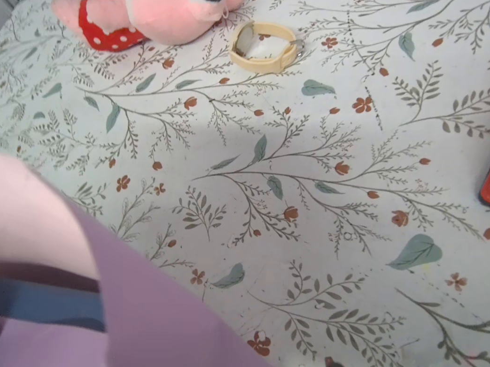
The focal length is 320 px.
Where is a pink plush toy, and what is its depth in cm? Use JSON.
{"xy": [163, 4], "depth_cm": 31.3}
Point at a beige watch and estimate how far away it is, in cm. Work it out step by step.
Pixel: (245, 35)
Opposite edges: (230, 44), (302, 52)
Apparent size = √((302 - 230)² + (52 - 44)²) = 72 px
True size ≈ 7.1 cm
Depth = focal length × true size / apparent size = 320 × 7.1 / 72 = 31.6 cm
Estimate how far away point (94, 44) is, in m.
0.381
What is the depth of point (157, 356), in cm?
7.2
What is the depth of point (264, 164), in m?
0.276
